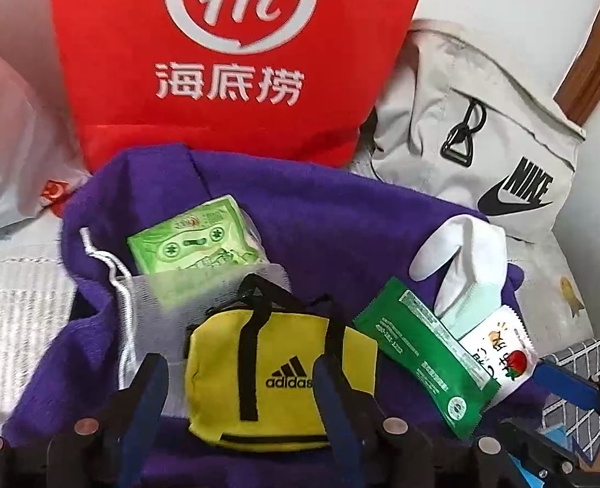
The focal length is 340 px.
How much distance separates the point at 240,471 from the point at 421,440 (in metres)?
0.093

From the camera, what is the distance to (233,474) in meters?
0.120

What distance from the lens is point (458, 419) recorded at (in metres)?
0.198

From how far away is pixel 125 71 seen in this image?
0.565ft

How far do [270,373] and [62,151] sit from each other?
0.233 metres

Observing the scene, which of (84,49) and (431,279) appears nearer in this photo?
(84,49)

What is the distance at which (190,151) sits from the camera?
0.228m

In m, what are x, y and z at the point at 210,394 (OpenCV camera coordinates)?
(-0.041, 0.071, 0.143)

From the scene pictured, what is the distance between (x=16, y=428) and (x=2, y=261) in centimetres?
14.1

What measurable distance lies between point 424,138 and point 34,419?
33.6 centimetres

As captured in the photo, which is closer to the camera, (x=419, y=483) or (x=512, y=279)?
(x=419, y=483)

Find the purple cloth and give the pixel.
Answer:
(334,230)

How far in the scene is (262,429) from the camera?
0.487ft

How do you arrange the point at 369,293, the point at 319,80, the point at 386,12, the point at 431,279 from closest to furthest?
the point at 386,12 → the point at 319,80 → the point at 369,293 → the point at 431,279

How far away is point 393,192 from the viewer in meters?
0.275

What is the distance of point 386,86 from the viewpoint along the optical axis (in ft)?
0.908

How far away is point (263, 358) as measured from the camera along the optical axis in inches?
6.65

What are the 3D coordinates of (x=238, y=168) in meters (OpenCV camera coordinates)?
(-0.043, -0.056, 0.238)
